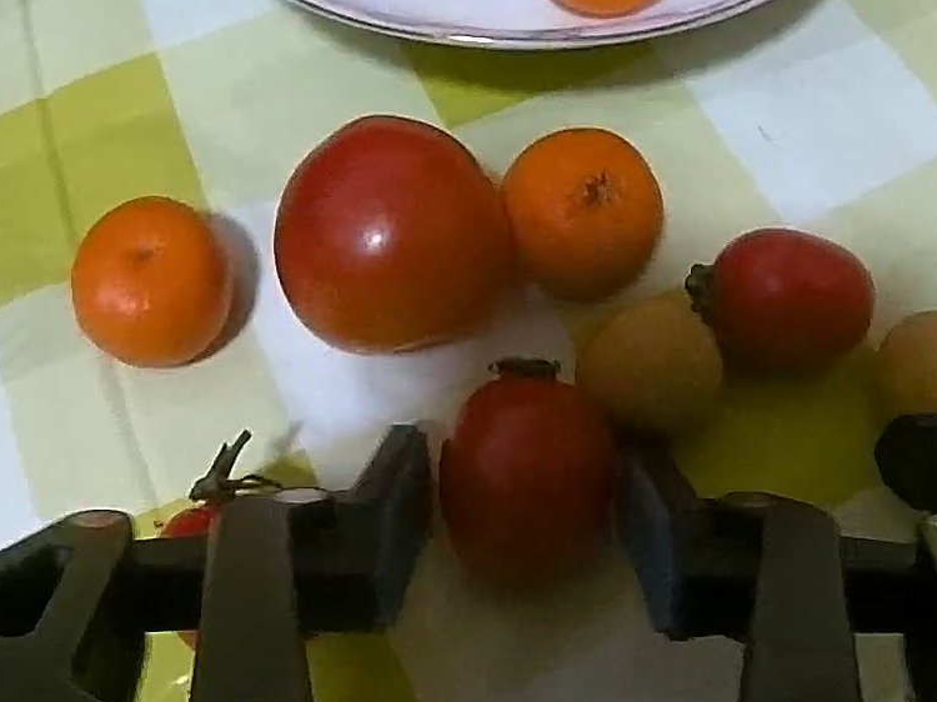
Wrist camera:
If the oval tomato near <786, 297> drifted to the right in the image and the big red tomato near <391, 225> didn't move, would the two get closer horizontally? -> no
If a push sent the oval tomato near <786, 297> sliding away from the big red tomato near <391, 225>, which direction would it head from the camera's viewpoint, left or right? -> right
